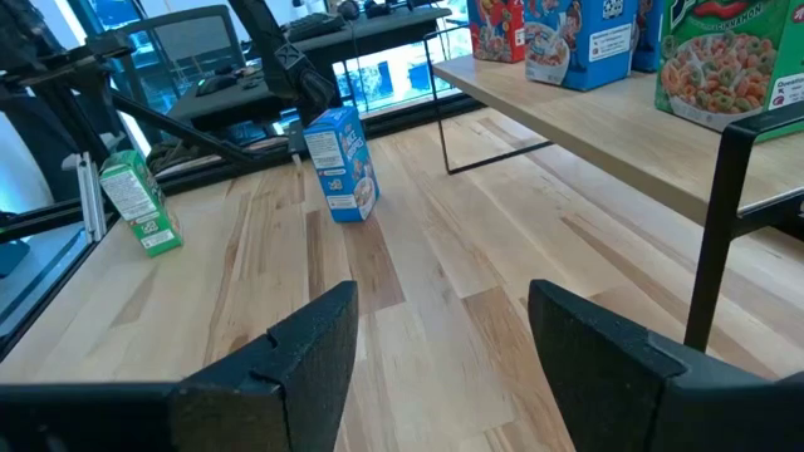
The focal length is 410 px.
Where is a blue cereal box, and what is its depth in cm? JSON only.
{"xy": [333, 133], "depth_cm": 44.4}
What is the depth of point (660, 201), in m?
0.184
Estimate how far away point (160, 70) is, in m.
1.627
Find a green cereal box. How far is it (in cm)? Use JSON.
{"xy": [130, 186], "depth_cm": 48.7}
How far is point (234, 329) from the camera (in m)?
0.381
